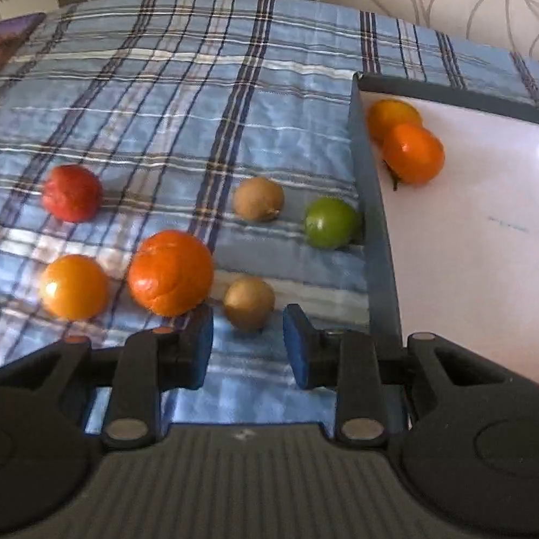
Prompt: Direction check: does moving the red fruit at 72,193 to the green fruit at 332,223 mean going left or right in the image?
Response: Right

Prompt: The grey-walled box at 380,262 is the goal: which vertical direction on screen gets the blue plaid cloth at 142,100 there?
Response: Down

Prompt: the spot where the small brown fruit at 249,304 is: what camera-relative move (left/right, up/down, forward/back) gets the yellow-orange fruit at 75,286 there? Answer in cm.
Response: 7.7 cm to the right / 0.6 cm down / 0.2 cm forward

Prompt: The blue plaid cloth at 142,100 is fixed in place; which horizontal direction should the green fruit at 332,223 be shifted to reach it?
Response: Left

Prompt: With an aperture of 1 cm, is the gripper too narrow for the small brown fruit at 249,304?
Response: Yes

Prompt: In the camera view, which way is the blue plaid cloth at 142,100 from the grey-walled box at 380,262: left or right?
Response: Left

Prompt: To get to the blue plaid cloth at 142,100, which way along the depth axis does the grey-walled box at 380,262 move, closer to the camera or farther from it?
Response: Farther

